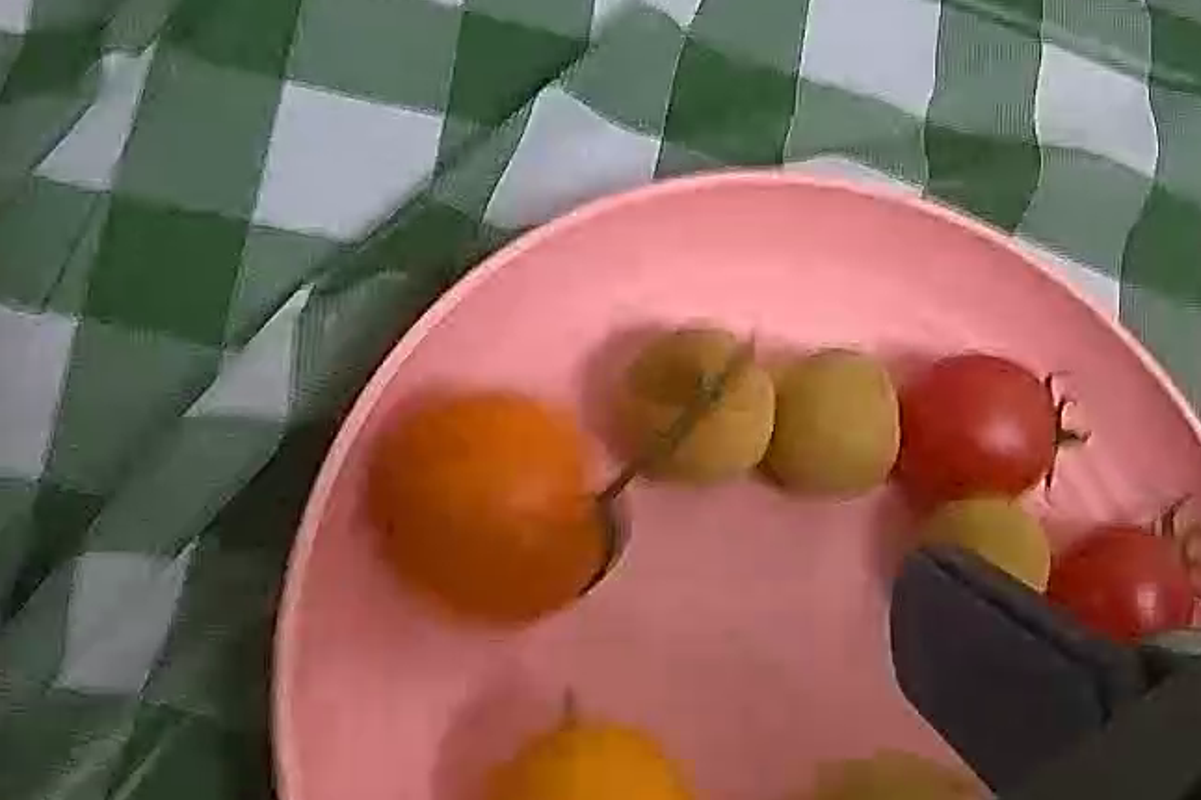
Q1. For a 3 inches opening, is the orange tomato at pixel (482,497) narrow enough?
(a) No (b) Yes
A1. (b)

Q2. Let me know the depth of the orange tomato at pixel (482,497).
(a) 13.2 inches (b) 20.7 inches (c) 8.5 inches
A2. (c)

